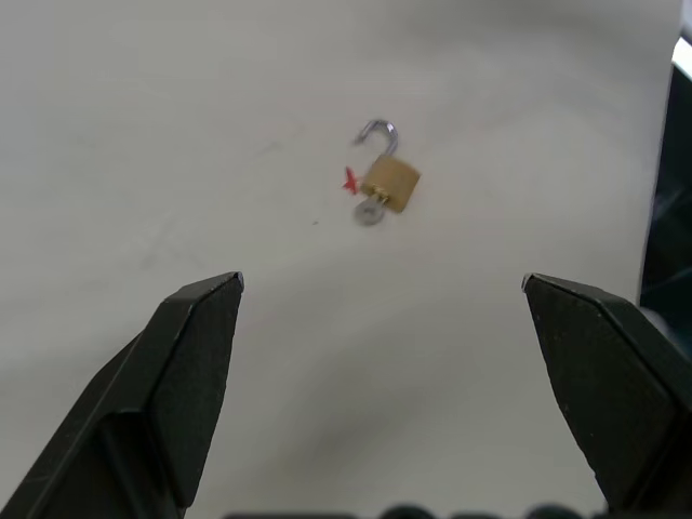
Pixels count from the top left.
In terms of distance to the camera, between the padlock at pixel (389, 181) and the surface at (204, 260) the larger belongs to the padlock at pixel (389, 181).
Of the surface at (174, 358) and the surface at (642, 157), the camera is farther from the surface at (642, 157).
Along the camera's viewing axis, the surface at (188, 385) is 0.07 m out.
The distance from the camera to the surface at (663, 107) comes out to 0.33 m.
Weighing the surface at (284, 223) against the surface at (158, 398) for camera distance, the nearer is the surface at (158, 398).
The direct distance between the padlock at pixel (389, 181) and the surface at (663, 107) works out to 0.27 m.
